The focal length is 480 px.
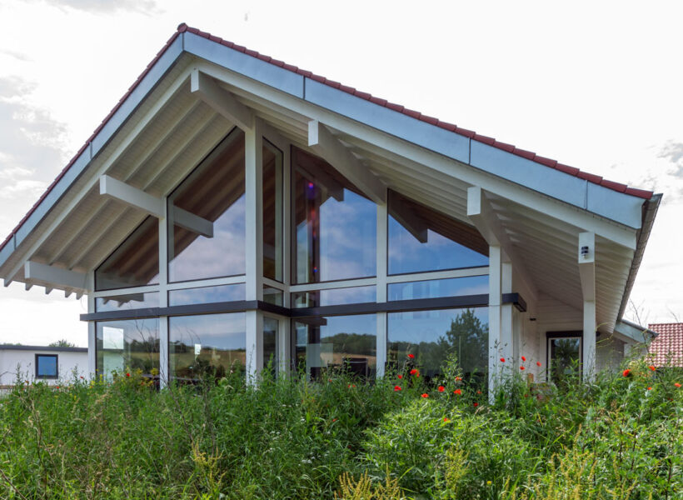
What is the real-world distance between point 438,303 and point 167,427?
399cm

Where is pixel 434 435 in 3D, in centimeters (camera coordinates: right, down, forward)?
(65, 129, 335)

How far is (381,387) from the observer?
15.4 feet

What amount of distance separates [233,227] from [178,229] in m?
1.19

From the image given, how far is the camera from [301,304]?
809 centimetres

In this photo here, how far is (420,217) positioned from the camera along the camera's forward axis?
7.32 meters

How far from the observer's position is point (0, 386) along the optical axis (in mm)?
6559

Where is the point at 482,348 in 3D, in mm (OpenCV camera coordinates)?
(1924, 1345, 6566)

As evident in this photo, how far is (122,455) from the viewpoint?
3.76 meters

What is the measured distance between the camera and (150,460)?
12.8 ft

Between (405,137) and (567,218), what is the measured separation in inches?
74.8

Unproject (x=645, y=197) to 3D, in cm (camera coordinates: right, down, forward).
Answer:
(268, -46, 425)

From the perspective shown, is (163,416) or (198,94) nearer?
(163,416)

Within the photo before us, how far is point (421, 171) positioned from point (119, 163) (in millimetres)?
5152

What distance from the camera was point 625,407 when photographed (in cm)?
353

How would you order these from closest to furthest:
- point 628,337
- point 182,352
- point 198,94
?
point 198,94
point 182,352
point 628,337

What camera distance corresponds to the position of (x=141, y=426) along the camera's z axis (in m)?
4.38

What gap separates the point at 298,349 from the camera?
26.4ft

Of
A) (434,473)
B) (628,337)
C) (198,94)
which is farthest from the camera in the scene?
(628,337)

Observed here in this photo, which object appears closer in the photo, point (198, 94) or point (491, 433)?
point (491, 433)

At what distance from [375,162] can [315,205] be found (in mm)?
1885

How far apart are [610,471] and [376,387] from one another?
7.72ft

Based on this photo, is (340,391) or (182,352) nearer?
(340,391)
